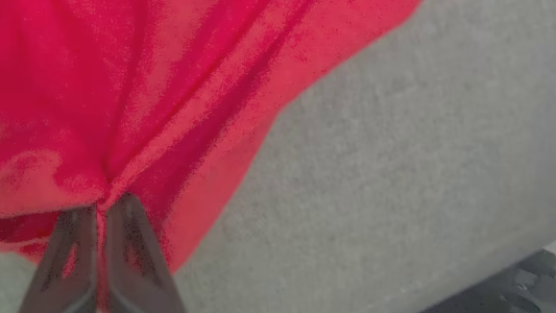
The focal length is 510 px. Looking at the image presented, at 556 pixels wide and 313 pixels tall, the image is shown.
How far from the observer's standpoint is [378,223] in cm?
17.5

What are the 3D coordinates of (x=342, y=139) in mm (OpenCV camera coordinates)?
(19, -5, 167)

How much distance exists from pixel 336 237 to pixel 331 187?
1.6cm

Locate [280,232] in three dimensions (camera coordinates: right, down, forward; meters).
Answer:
(0.000, 0.023, 0.158)

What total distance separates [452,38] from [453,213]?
0.057 m

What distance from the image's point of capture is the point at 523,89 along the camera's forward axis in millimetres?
200

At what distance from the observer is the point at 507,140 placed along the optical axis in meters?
0.198

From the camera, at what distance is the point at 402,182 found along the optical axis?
0.585 ft

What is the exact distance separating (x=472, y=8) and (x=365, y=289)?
0.318 ft

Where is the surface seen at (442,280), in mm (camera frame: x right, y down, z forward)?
(53, 41, 189)

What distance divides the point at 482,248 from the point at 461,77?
5.8cm

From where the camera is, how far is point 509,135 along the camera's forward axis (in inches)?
7.80

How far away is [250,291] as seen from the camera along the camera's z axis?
0.154 m

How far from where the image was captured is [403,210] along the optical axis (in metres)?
0.179

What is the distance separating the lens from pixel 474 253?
0.194 meters

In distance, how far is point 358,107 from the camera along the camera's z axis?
0.170 m

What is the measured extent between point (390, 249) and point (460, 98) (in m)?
0.055
